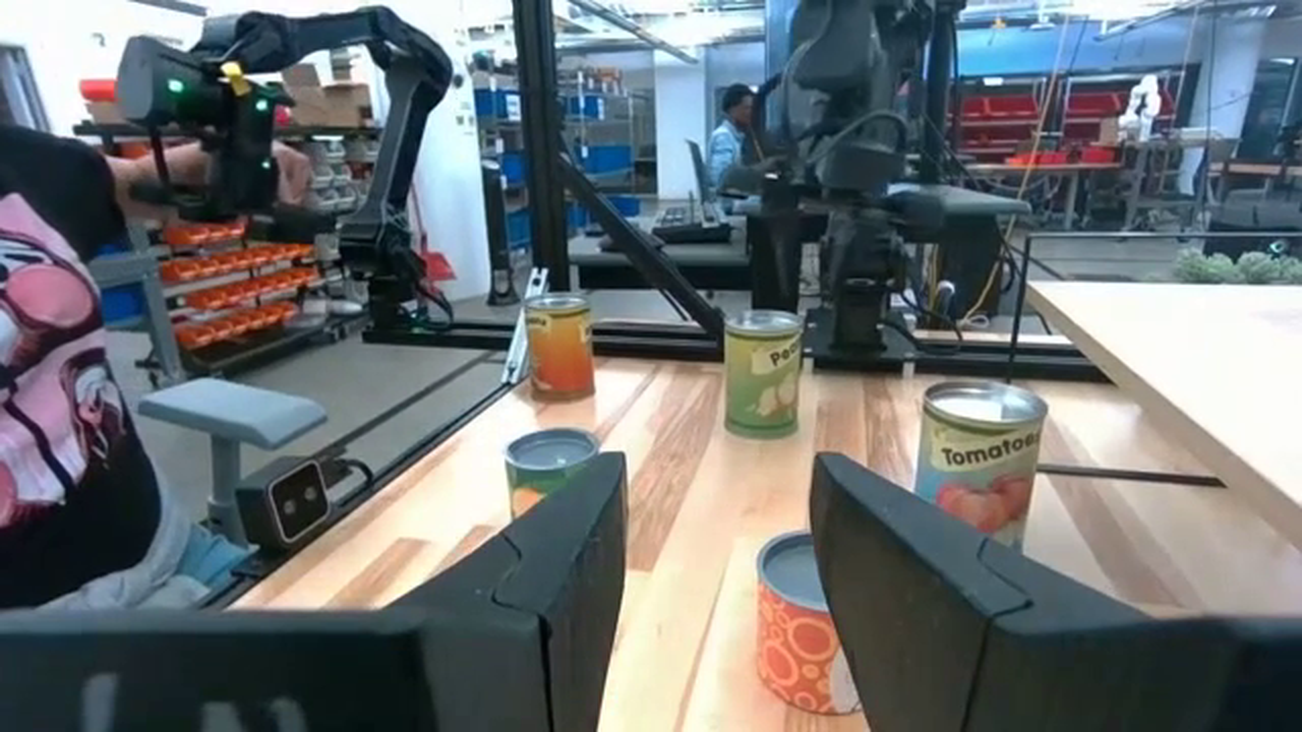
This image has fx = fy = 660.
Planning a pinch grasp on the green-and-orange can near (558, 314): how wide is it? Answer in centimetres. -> Approx. 6.2 cm
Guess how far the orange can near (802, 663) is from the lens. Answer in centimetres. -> Approx. 29.6 cm
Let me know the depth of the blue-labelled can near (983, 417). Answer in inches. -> Approx. 14.5 in
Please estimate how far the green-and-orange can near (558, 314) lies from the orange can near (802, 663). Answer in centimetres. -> Approx. 43.2 cm
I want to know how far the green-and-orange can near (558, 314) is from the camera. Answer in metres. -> Approx. 0.648 m
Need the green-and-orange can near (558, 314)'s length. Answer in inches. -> Approx. 4.2 in
